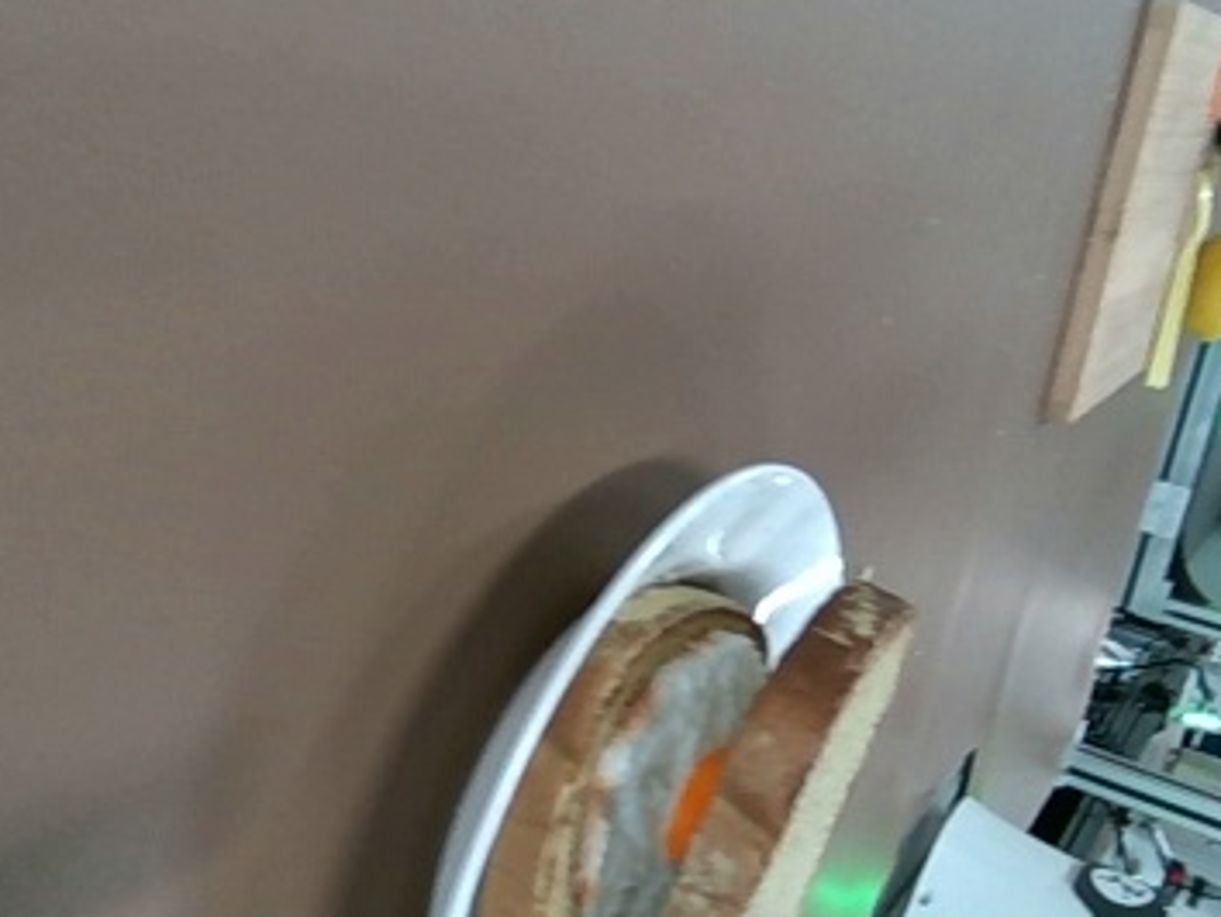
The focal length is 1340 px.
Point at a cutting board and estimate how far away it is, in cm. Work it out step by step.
Location: (1188, 53)
Edge pixels: (1104, 397), (1203, 9)
Size in the image = √((1203 − 1104)² + (397 − 9)²) = 400 px
Physical size ≈ 23.6 cm
Distance from the camera = focal length × physical size / size in the image = 1340 × 23.6 / 400 = 79.1 cm
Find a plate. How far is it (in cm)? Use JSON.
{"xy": [753, 536], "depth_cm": 36.9}
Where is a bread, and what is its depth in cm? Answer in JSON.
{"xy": [812, 718], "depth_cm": 29.8}
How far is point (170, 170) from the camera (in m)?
0.195
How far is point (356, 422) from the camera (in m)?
0.249
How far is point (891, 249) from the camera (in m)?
0.475
